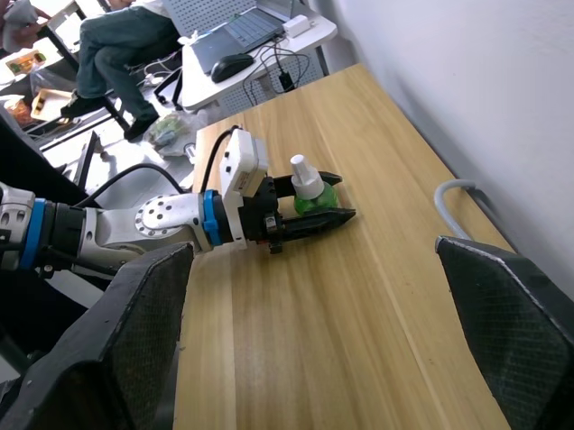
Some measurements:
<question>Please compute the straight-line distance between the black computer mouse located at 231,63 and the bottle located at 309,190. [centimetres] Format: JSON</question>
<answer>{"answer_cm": 59.9}</answer>
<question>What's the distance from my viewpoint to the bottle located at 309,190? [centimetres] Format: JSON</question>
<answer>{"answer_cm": 35.5}</answer>
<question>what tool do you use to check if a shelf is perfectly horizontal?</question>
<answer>a spirit level</answer>
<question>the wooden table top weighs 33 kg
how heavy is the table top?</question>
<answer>the table top weighs 33 kg.</answer>
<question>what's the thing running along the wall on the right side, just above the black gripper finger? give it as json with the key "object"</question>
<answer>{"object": "grey cable"}</answer>
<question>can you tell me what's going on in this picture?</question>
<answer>a robot arm with a black gripper is holding a small green bottle with a white top over a wooden table, with someone seated near a desk in the background.</answer>
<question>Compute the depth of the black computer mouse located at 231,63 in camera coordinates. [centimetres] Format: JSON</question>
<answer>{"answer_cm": 82.8}</answer>
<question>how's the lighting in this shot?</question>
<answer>bright and fairly even</answer>
